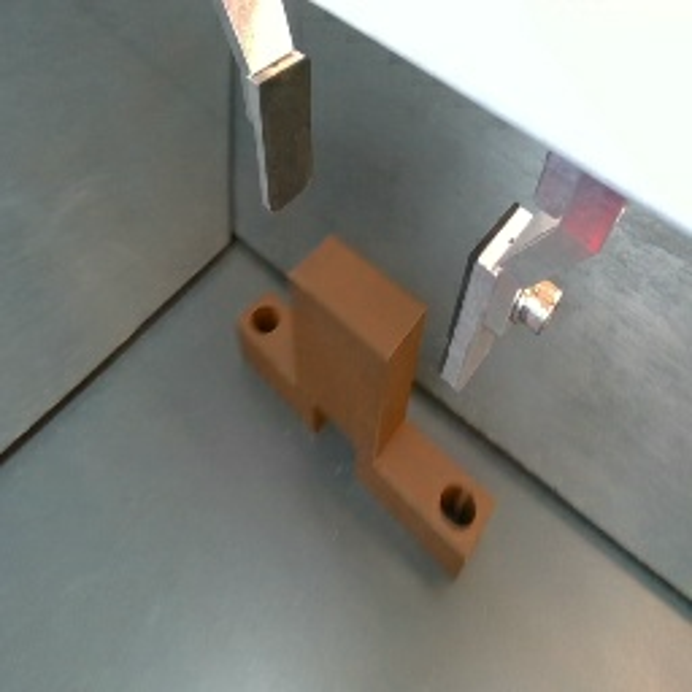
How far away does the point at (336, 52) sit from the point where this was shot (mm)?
about 313 mm
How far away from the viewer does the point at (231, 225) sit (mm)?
about 362 mm
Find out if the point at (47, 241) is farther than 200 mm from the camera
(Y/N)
Y
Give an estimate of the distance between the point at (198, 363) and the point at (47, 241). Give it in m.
about 0.113 m
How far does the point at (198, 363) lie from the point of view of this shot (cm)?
about 30.4 cm
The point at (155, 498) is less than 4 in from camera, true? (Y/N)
N
